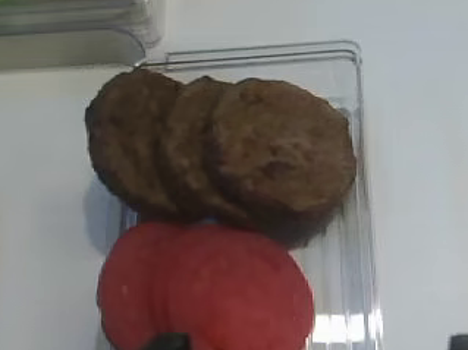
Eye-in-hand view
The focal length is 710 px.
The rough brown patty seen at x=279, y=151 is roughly 0.08 meters across.
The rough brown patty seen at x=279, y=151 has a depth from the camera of 0.39 meters.
